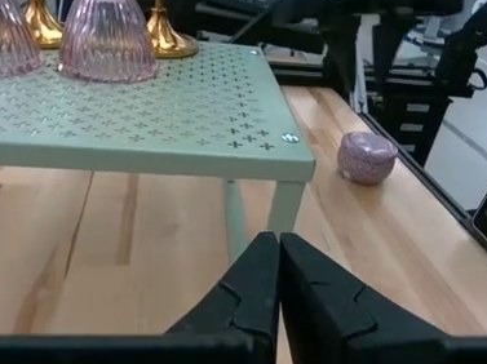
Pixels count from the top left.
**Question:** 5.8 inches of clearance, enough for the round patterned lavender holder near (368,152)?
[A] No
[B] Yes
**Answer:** [B] Yes

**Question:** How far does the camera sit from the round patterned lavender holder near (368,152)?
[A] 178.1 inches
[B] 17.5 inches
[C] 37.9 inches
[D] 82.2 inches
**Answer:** [B] 17.5 inches

